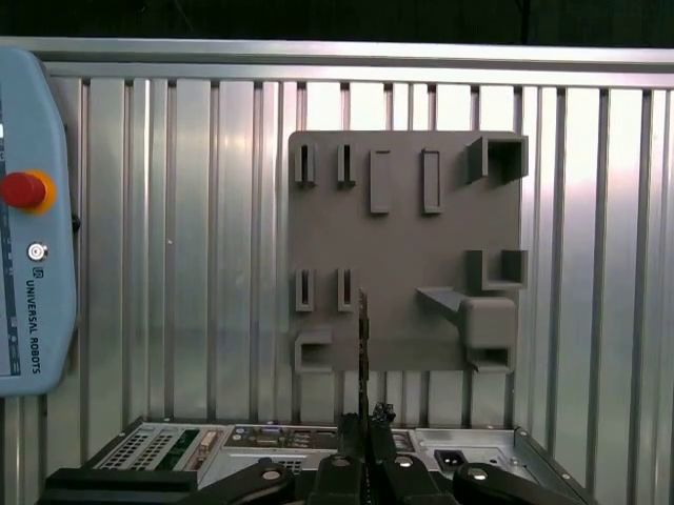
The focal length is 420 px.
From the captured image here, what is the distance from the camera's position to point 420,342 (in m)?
0.378

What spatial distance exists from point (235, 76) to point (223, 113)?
35 mm

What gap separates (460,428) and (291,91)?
0.346 meters

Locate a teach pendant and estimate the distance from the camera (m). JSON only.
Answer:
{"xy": [33, 263], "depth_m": 0.343}

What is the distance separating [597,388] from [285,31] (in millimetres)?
1160

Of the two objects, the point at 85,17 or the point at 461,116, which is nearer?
the point at 461,116

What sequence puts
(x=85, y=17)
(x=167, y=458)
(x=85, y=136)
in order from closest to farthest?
(x=167, y=458) → (x=85, y=136) → (x=85, y=17)

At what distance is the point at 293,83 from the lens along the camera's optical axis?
37.6 cm

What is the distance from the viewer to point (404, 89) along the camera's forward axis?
378mm

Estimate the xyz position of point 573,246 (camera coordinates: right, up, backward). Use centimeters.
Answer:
(21.7, 1.0, -38.0)

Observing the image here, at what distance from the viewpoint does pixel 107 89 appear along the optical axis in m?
0.375

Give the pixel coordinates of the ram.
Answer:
(362, 338)

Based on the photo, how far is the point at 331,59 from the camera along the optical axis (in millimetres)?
378

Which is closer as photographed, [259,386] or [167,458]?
[167,458]

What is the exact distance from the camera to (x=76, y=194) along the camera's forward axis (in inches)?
14.75

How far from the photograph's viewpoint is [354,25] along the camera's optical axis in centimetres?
117.0

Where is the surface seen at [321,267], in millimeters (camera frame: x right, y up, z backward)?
(-14, -10, -374)

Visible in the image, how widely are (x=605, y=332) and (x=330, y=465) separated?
372mm

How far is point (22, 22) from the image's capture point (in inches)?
46.06

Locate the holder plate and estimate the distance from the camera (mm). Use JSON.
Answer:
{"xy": [401, 241], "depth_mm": 373}
